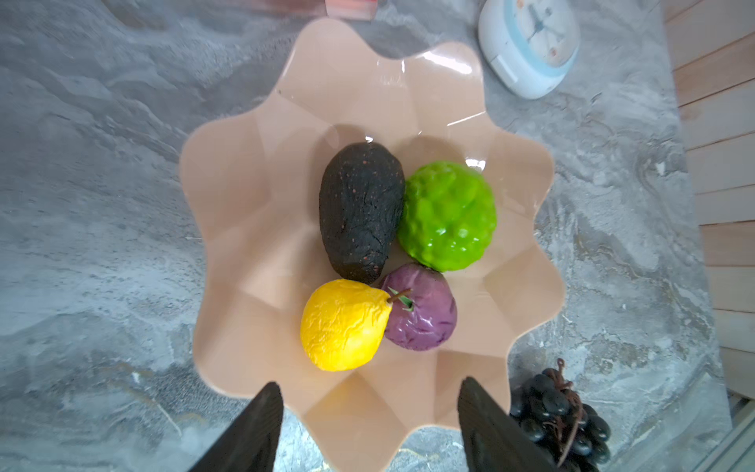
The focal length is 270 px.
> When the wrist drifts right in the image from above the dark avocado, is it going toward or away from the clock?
toward
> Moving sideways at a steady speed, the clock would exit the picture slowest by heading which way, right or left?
left
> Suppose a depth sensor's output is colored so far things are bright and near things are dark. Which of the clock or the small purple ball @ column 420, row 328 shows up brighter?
the clock
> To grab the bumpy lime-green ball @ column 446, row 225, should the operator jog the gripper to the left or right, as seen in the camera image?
right
